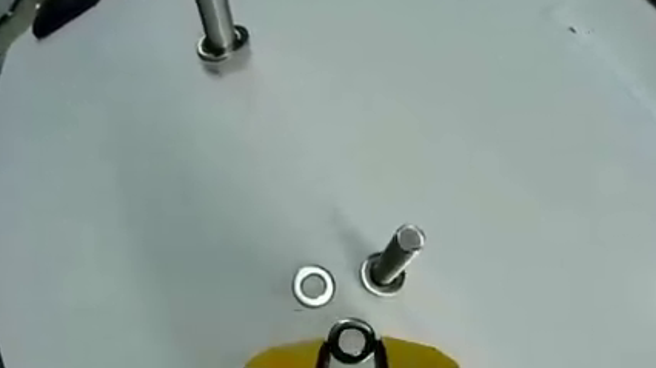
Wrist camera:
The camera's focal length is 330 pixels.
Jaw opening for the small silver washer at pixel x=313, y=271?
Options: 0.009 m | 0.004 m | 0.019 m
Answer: 0.019 m
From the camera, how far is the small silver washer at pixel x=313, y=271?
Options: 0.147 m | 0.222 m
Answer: 0.147 m
